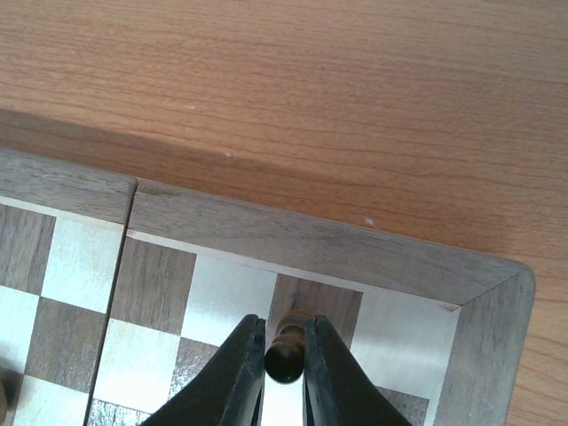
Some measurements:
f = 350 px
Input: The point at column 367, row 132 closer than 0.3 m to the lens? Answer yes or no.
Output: yes
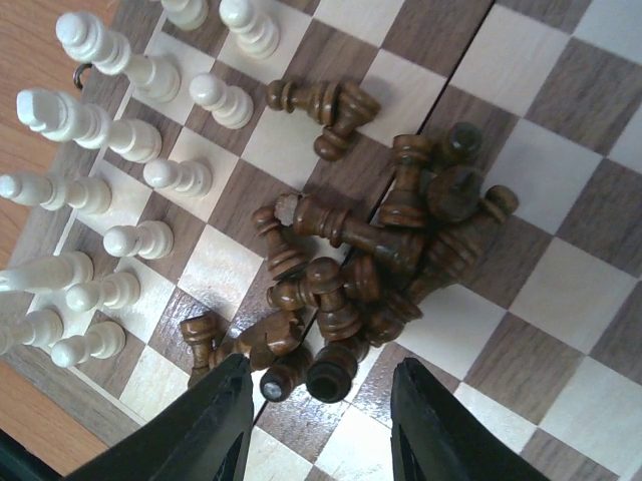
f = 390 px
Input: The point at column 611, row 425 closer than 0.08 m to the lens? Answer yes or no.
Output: no
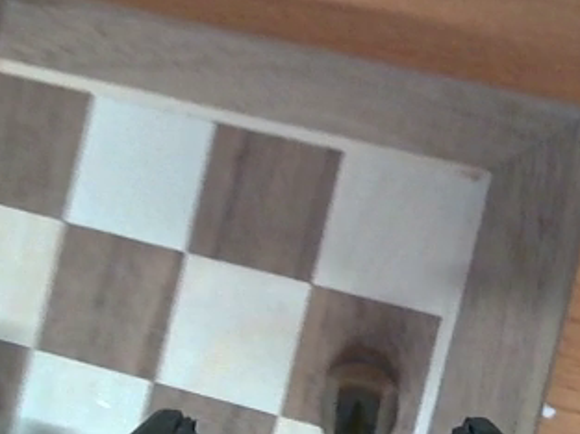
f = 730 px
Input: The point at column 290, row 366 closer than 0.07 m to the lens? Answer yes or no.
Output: no
